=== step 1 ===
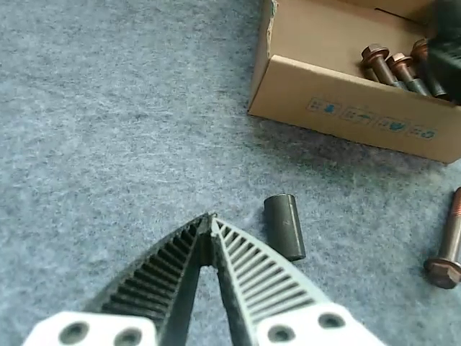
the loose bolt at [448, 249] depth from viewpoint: 0.19 metres
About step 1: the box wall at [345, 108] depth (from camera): 0.20 metres
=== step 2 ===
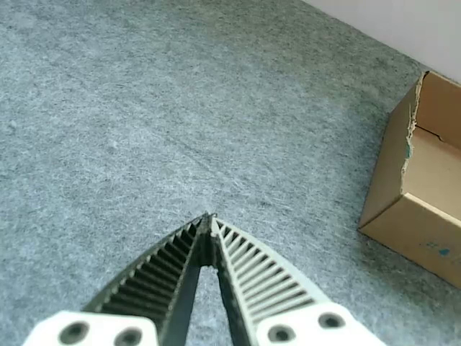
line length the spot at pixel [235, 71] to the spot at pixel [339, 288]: 0.21 metres
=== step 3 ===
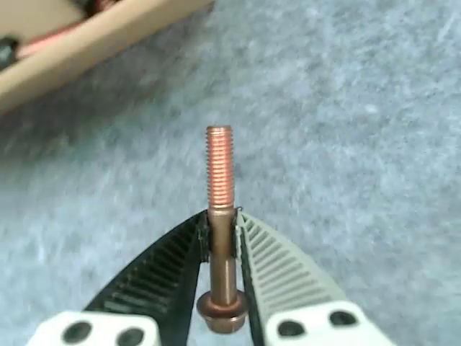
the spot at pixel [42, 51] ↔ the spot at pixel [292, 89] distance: 0.09 metres
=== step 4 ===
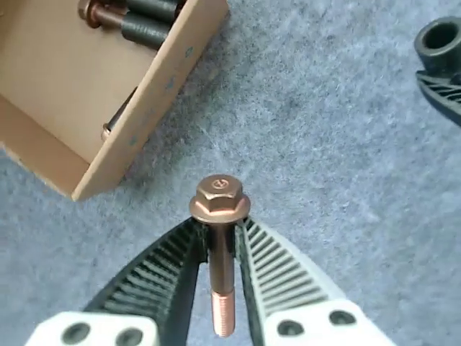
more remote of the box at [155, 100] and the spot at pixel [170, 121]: the spot at pixel [170, 121]
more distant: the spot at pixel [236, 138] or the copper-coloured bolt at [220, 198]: the spot at pixel [236, 138]
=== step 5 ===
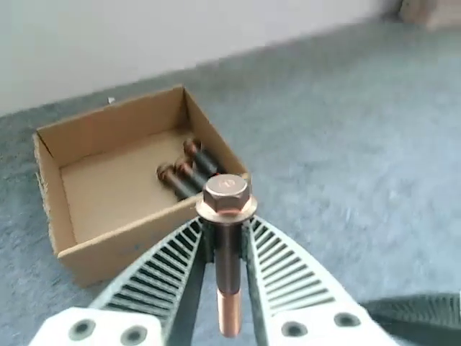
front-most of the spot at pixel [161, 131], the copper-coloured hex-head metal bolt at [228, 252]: the copper-coloured hex-head metal bolt at [228, 252]
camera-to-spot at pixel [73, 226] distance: 0.29 metres
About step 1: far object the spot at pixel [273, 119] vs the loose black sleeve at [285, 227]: the spot at pixel [273, 119]
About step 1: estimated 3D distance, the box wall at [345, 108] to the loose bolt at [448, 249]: 0.10 metres
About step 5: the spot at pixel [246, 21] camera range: 0.48 metres
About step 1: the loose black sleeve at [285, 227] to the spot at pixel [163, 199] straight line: 0.07 metres
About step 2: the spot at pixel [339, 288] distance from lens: 0.21 metres
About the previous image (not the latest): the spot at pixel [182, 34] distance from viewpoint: 0.18 metres
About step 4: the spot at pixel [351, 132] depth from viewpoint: 0.21 metres
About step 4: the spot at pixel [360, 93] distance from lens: 0.21 metres
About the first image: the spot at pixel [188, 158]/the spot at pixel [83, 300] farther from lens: the spot at pixel [188, 158]
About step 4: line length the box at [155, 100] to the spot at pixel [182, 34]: 0.05 metres
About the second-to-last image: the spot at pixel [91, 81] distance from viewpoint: 0.24 metres
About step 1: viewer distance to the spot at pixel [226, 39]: 0.25 metres
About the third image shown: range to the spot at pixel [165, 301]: 0.09 metres
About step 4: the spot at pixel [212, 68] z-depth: 0.22 metres
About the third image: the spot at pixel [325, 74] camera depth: 0.14 metres
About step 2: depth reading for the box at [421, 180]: 0.27 metres
